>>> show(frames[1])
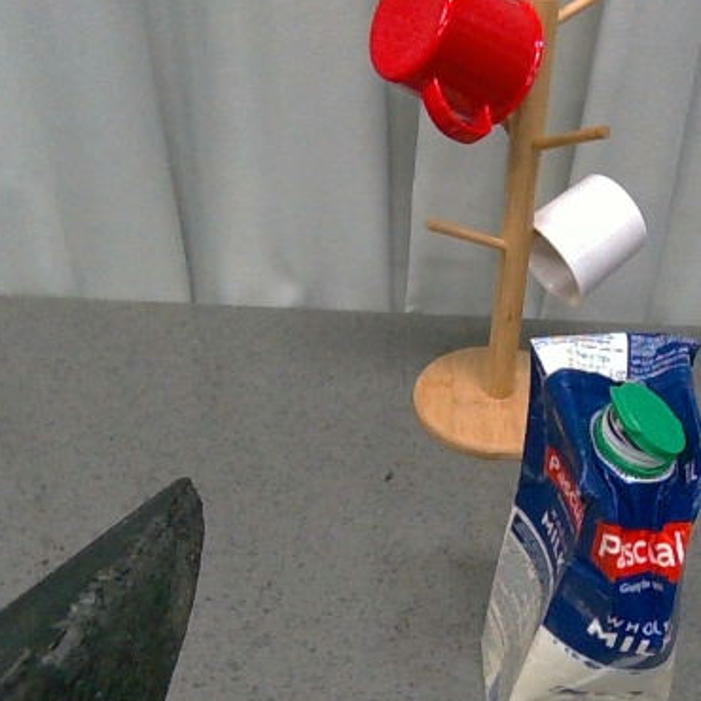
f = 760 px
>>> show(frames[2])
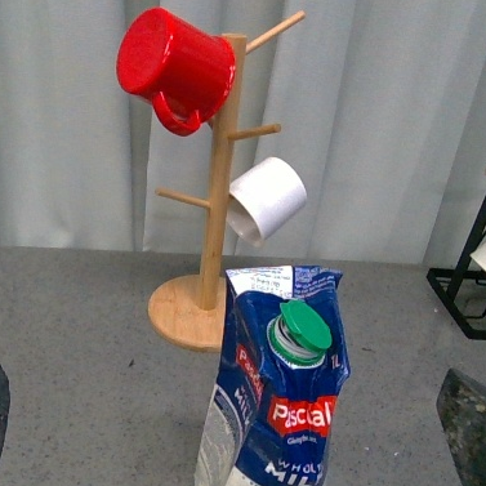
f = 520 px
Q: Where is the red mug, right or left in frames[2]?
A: left
